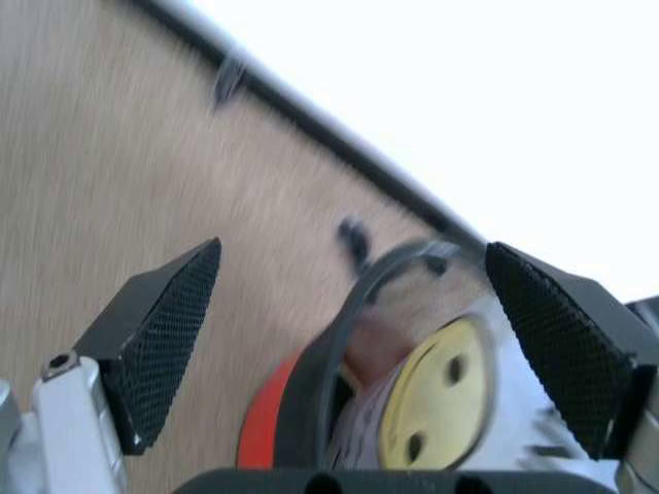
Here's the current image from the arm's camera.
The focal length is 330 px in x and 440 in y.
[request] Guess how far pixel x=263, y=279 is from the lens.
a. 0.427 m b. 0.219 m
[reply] a.
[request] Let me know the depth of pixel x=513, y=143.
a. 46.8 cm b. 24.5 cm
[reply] a.
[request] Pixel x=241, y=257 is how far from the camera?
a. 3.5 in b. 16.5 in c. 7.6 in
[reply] b.
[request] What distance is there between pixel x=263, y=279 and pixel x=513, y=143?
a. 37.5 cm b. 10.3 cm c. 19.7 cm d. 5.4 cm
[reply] a.
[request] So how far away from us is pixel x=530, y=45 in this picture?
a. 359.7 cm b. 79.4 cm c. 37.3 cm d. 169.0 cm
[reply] c.
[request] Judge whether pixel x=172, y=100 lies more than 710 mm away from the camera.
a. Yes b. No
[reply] b.
